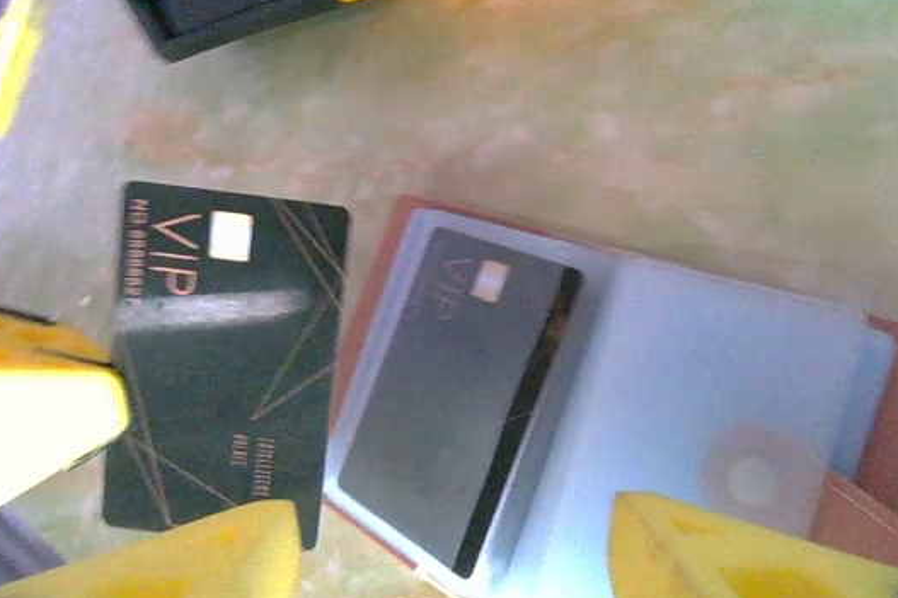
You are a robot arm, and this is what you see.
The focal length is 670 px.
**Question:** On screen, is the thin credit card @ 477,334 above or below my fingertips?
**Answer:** Above.

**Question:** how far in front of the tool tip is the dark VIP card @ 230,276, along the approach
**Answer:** About 7.1cm.

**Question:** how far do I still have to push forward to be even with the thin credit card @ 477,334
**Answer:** About 9.1cm.

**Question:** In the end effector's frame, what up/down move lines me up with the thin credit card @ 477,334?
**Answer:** 2.2cm down.

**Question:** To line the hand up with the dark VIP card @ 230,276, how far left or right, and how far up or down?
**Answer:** 5.1cm left; 0.5cm up.

